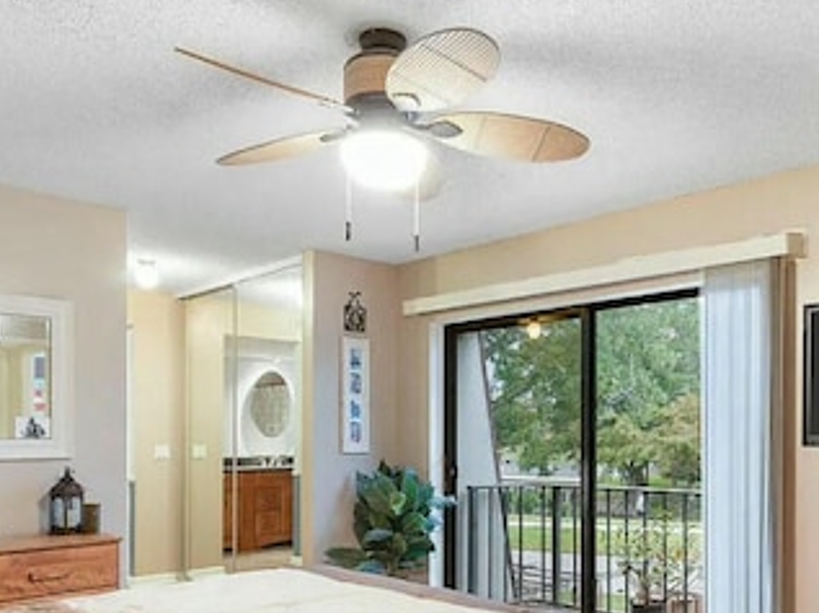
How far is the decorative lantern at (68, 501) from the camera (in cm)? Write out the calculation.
Edges: (66, 466), (66, 534)
Physical size: about 32.1 cm
Size in pixels = 534 - 466 = 68 px
Focal length: about 850 px
Depth = focal length * physical size / size in pixels = 850 * 32.1 / 68 = 401.2 cm
